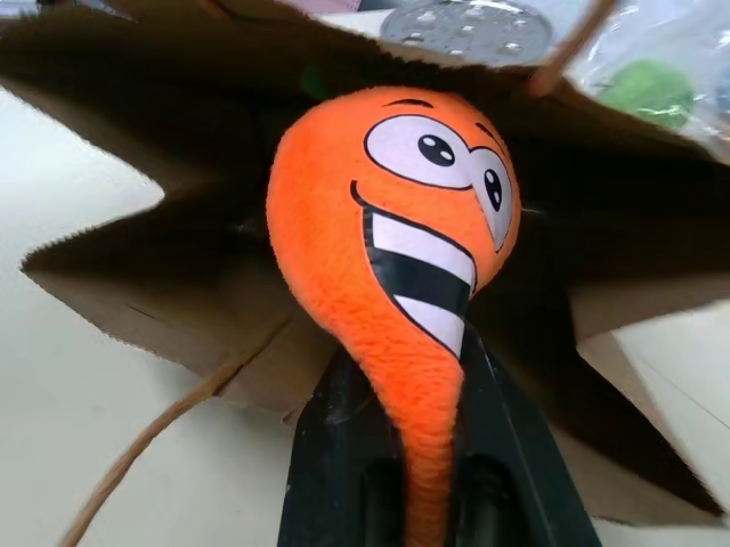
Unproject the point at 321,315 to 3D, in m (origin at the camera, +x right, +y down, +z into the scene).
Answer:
(-0.006, 0.006, 0.070)

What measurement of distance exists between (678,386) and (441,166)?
0.663 ft

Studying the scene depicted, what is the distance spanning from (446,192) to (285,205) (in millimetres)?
29

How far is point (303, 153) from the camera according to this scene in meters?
0.084

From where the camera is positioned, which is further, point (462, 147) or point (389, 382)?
point (462, 147)

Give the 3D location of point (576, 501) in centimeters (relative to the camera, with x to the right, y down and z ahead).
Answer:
(2.7, 2.8, 5.5)

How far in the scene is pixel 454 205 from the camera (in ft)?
0.256

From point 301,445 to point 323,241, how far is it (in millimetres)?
31

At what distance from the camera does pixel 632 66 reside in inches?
14.91

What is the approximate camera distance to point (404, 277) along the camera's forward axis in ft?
0.220

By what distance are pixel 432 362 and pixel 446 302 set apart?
1.1 centimetres

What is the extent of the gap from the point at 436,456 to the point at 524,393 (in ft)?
0.053

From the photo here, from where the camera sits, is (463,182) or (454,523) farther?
(463,182)

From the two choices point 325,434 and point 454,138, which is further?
point 454,138

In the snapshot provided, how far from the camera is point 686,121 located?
34.6cm

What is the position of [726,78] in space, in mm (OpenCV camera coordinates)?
(291, -156, 352)

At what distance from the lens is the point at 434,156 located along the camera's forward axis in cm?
8.2

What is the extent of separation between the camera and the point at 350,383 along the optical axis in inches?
2.50

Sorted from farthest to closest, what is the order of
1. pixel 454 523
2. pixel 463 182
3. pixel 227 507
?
pixel 227 507
pixel 463 182
pixel 454 523

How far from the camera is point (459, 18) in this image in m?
0.544

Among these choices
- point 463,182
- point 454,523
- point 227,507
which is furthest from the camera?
point 227,507

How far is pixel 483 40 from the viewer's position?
0.517m

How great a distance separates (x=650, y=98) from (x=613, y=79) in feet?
0.141
